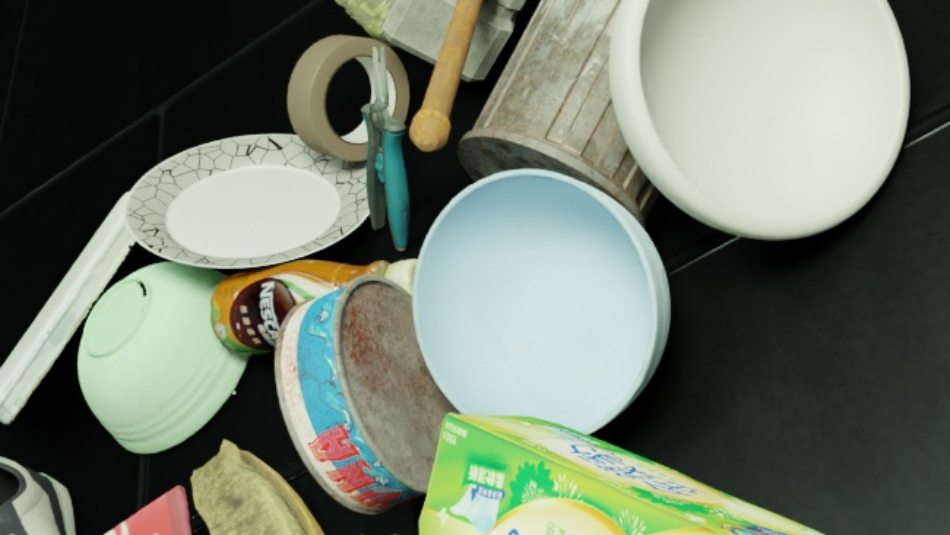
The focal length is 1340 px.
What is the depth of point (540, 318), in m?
0.715
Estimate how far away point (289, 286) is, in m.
0.888
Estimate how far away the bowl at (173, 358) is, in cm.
99.9
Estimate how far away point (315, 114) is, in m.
1.002
